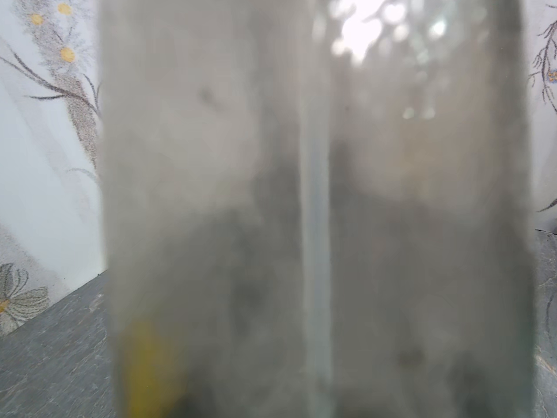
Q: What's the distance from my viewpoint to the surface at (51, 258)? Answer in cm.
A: 56.3 cm
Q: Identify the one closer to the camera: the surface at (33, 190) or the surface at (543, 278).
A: the surface at (543, 278)
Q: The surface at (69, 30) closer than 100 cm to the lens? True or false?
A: true
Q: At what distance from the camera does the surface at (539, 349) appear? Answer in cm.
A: 32.5 cm
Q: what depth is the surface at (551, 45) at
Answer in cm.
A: 40.1 cm
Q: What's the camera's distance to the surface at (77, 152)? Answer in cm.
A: 56.1 cm
